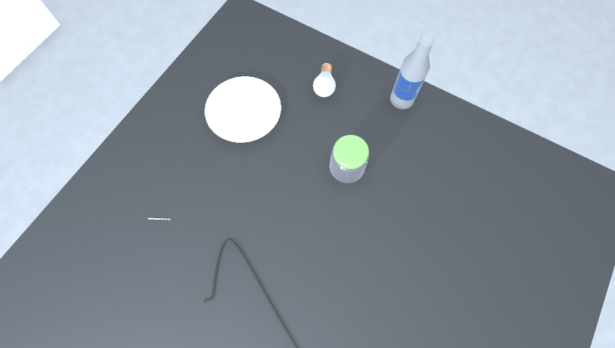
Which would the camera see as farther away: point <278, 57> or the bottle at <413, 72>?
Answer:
Point <278, 57>.
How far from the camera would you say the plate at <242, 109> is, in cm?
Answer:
97.4 centimeters.
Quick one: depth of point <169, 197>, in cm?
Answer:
89.3 centimeters.
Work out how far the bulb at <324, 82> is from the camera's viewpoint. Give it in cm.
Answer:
94.5 centimeters.
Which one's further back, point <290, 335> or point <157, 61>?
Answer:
Point <157, 61>.
